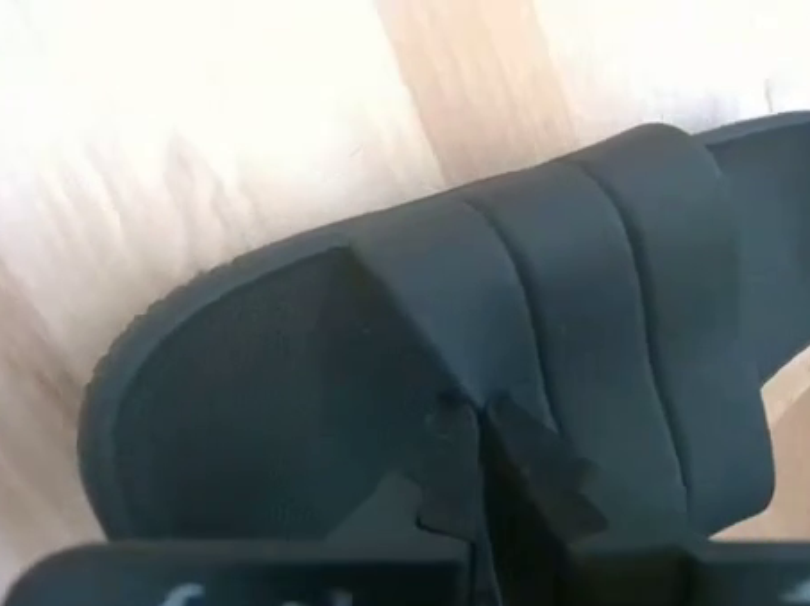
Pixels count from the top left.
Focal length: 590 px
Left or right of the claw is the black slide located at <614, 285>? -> right
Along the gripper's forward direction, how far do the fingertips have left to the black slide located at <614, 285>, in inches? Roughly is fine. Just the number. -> 1
